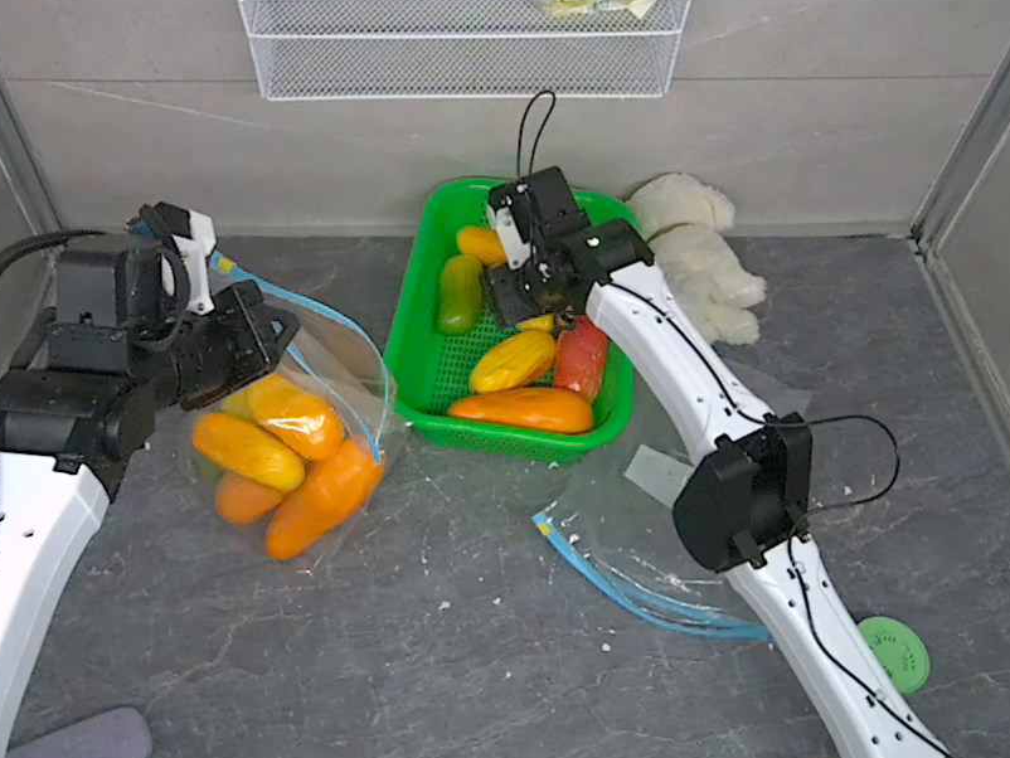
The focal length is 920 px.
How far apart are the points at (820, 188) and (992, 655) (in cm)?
58.9
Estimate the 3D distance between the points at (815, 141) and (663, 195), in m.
0.21
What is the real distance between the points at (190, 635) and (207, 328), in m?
0.40
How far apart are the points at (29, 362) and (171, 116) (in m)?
0.63
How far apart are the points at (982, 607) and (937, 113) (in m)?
0.58
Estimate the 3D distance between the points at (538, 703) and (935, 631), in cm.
39.7
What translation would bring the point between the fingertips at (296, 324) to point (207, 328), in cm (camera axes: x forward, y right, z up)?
-10.5, -4.6, -0.1
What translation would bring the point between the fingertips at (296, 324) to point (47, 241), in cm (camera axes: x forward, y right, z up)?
-15.7, -13.7, 5.6
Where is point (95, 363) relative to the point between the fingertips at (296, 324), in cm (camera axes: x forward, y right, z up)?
-19.8, -9.0, -2.1
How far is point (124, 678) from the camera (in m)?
0.87
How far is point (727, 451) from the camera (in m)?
0.70
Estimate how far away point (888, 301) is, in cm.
116.4
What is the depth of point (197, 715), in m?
0.85
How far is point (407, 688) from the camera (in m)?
0.86
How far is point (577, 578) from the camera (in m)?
0.90
